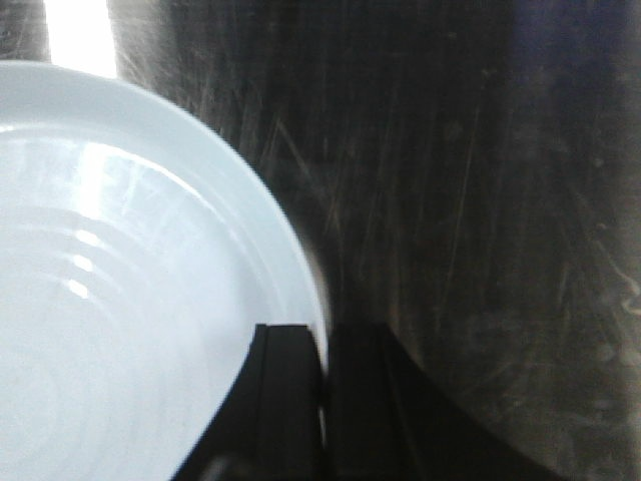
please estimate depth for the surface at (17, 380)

5.4 in.

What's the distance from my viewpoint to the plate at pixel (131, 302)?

5.5 in.

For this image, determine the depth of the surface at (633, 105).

5.9 in.

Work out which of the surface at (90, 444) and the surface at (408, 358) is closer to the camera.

The surface at (408, 358).

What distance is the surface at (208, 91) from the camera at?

6.1 in.

